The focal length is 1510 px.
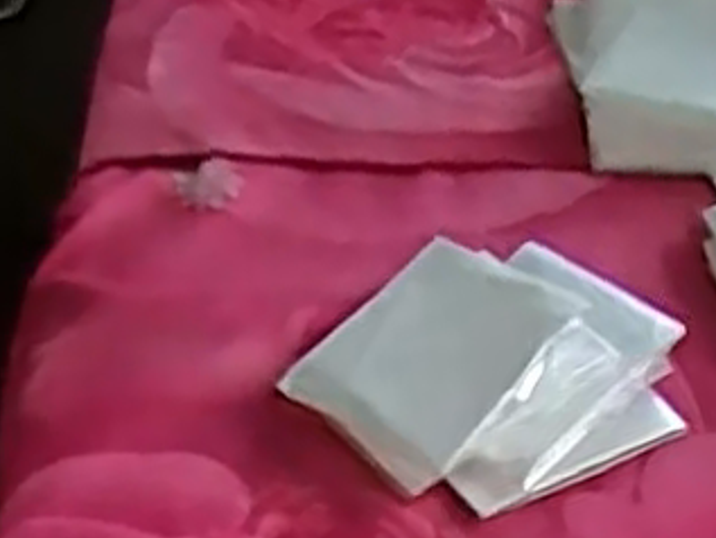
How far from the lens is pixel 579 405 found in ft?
1.532

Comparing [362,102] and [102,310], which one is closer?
[102,310]

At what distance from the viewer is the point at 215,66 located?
0.614 m

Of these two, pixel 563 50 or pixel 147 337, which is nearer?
pixel 147 337

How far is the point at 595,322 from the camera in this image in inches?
18.68

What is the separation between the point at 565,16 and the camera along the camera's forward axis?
0.646m

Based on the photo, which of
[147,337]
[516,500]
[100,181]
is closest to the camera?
[516,500]

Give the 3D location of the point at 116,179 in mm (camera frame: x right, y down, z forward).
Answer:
(-89, -33, 564)

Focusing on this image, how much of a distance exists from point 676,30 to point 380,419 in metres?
0.229

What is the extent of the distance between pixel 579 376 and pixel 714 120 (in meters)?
0.144

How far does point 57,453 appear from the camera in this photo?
0.474 m

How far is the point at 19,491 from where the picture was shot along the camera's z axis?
1.514ft

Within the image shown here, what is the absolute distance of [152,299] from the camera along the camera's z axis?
515 mm

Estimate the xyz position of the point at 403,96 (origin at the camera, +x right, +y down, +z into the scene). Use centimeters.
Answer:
(1.8, -7.0, 60.8)

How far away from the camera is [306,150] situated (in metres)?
0.577

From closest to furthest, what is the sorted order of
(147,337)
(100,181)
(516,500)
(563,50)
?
1. (516,500)
2. (147,337)
3. (100,181)
4. (563,50)

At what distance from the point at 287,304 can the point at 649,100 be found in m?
0.164

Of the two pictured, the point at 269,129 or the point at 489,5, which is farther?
the point at 489,5

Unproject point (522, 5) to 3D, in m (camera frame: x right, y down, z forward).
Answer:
(0.073, -0.117, 0.665)

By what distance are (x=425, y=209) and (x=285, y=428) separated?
0.117 m

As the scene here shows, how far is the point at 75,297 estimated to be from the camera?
1.703 feet

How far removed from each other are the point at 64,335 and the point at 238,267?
64 mm

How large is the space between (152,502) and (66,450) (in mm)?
37
